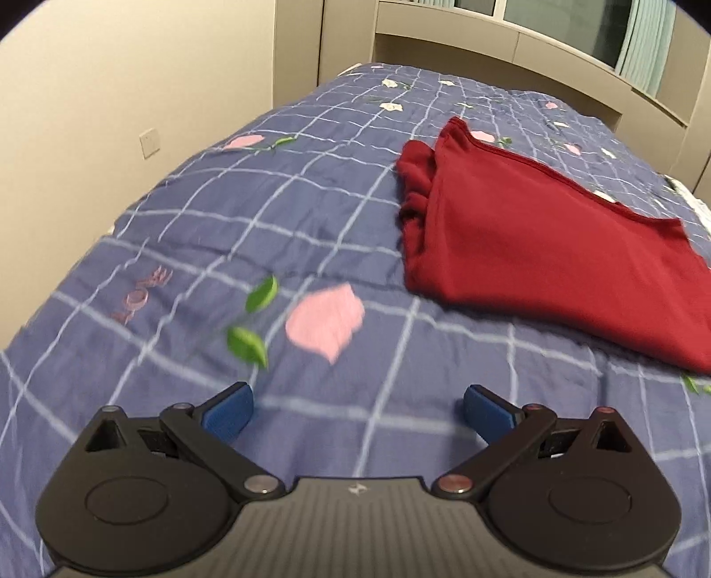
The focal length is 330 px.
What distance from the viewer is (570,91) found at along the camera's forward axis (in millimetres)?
1174

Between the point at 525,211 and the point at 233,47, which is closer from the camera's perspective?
the point at 525,211

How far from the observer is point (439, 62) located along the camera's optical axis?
1.329 meters

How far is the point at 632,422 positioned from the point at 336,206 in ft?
0.897

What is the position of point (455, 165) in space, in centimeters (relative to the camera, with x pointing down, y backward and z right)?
(-13.3, -27.8, 8.9)

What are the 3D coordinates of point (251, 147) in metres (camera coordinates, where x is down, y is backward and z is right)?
(-0.179, -0.322, -0.119)

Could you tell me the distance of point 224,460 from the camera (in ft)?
0.221

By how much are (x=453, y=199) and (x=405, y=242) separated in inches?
2.17

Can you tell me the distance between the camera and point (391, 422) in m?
0.142

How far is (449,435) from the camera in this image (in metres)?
0.141

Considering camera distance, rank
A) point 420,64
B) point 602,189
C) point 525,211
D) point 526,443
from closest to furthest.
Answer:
point 526,443, point 525,211, point 602,189, point 420,64

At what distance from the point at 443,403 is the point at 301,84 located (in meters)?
1.860

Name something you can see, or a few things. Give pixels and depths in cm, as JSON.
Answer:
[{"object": "blue checked bedspread", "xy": [267, 214], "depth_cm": 23.8}, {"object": "dark red garment", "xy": [547, 236], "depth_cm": 22.4}, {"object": "wall", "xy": [111, 111], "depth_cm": 65.3}]

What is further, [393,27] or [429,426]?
[393,27]

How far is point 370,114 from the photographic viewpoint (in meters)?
0.446

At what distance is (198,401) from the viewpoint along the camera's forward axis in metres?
0.142

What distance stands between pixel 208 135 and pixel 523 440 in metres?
1.502

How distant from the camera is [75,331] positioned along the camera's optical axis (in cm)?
14.8
